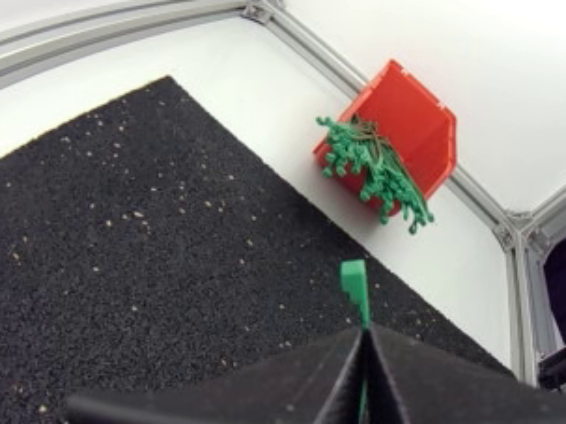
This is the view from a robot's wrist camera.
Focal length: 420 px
* **point (118, 275) depth (from camera) (mm):** 288
* **less depth (point (249, 148) vs point (283, 68)):** point (249, 148)
* **closest between point (15, 350) and point (501, 240):** point (15, 350)
* **camera depth of point (271, 77) (mm):** 632
* **point (15, 350) to point (271, 77) straight line (mm):** 529
* **point (432, 234) observed depth (mm):** 609
